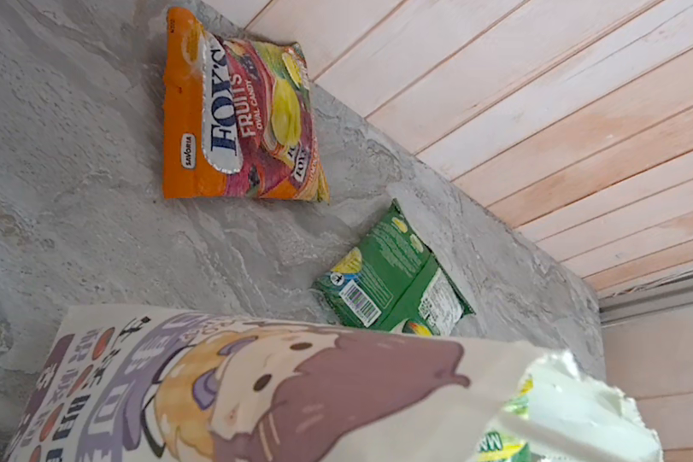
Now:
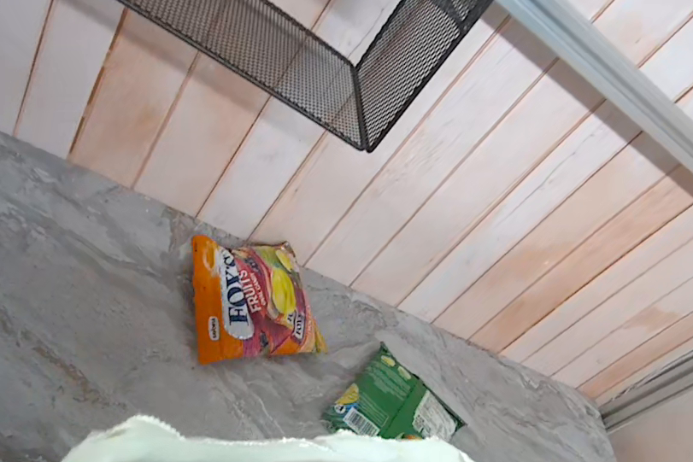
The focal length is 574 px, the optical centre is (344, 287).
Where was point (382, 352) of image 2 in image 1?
[393, 212]
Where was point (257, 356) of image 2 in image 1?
[242, 197]
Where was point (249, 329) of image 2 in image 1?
[236, 160]
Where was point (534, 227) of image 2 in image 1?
[615, 90]
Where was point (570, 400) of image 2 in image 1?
[574, 291]
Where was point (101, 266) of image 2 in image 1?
[28, 26]
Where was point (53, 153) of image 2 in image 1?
out of view
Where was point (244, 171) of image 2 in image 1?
out of view
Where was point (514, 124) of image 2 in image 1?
out of view
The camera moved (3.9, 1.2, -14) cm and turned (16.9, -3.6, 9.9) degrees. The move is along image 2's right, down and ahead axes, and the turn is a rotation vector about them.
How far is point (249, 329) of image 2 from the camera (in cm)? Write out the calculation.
In image 1: (236, 160)
Lens distortion: small, but non-square pixels can throw off triangulation
Depth by eye: about 55.6 cm
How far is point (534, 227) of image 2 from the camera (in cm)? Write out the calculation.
In image 1: (615, 90)
Lens distortion: small, but non-square pixels can throw off triangulation
Depth by eye: about 69.8 cm
